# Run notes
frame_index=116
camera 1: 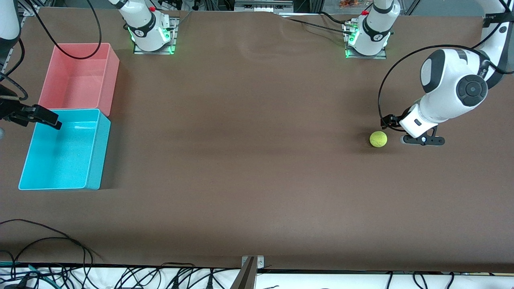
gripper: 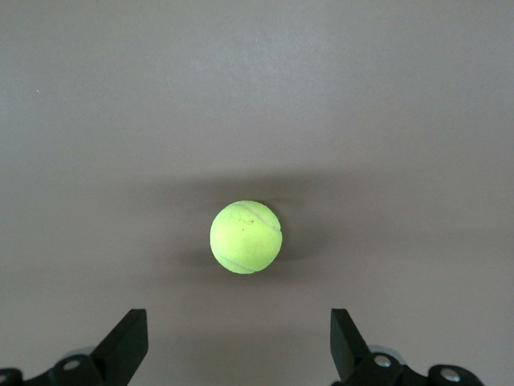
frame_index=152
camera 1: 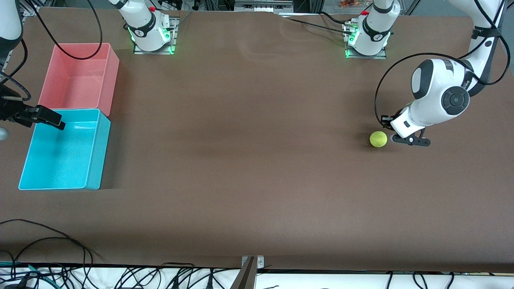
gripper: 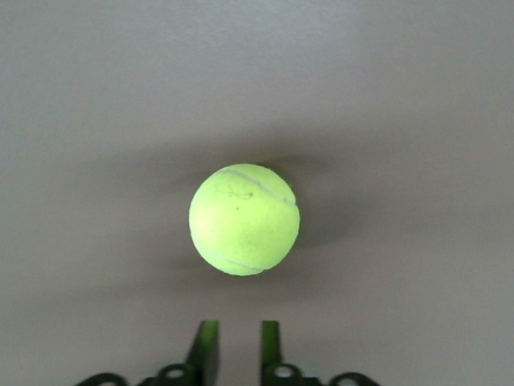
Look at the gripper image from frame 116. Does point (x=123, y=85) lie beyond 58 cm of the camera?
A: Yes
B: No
B: No
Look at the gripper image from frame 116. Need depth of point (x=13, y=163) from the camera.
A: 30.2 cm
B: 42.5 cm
A: 30.2 cm
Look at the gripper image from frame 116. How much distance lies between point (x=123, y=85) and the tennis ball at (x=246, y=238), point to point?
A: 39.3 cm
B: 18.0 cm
B: 18.0 cm
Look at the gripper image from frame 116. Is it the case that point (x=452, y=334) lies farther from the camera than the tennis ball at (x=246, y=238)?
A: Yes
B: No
A: Yes
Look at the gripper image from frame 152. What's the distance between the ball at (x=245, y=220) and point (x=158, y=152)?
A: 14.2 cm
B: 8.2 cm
B: 8.2 cm
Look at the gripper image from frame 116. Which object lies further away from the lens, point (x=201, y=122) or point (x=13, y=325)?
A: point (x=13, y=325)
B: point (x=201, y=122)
A: point (x=13, y=325)
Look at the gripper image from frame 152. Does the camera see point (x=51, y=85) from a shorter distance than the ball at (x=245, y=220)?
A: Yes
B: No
B: No
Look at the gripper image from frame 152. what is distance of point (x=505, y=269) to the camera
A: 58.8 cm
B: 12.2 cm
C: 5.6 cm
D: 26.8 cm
D: 26.8 cm
